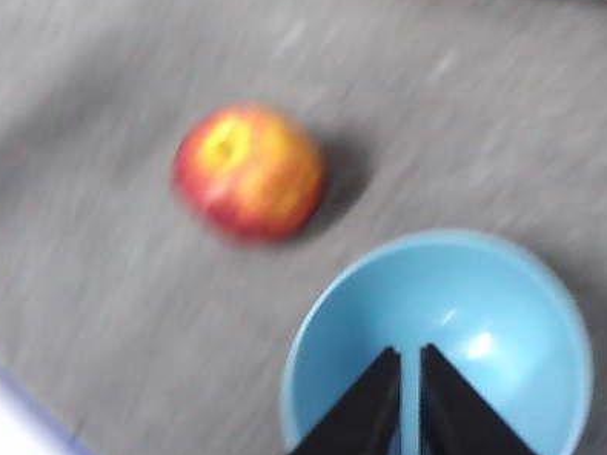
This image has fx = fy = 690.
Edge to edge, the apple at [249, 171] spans 79 millimeters.
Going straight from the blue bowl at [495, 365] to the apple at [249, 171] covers 153 millimeters.
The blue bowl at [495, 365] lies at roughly 309 millimeters from the camera.
